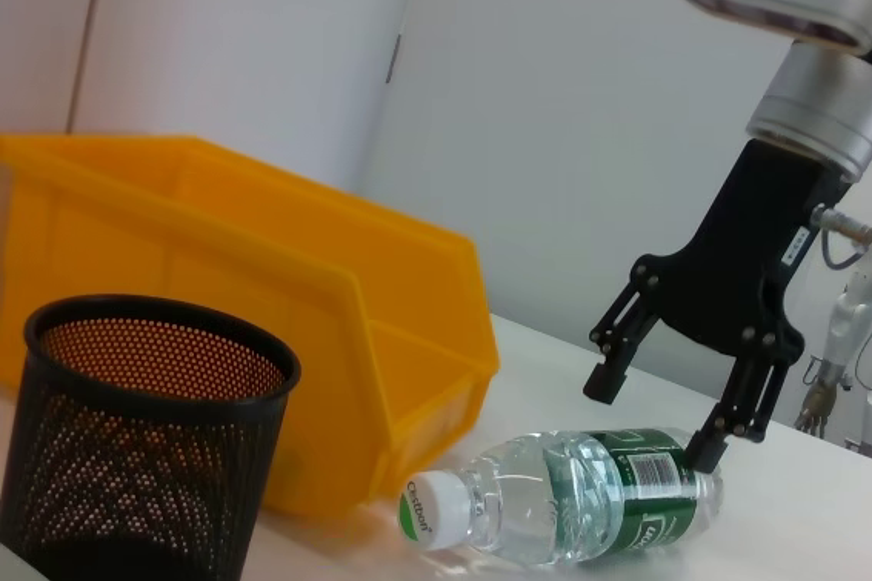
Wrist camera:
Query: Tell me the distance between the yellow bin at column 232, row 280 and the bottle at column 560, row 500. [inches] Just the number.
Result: 6.7
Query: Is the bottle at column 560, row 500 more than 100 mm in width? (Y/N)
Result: N
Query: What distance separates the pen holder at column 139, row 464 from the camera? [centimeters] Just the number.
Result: 27.1
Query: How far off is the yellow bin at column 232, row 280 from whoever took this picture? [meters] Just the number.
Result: 0.388
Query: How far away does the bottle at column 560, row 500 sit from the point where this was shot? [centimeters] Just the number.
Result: 41.7
